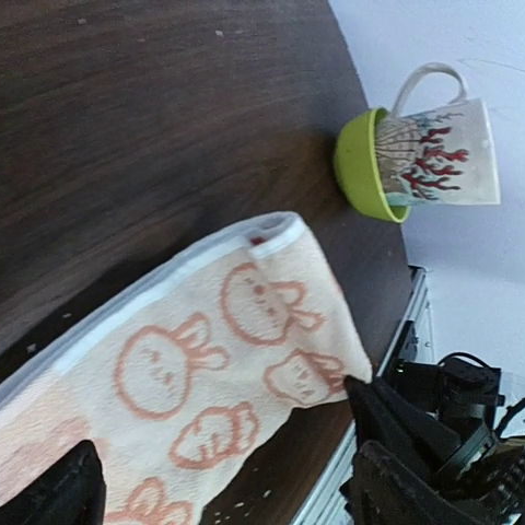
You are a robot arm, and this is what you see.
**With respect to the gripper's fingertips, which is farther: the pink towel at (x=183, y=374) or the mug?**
the mug

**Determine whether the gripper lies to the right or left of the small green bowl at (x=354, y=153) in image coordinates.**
left

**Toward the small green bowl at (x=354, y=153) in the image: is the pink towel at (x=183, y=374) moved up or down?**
up

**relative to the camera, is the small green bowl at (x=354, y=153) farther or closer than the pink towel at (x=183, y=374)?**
farther

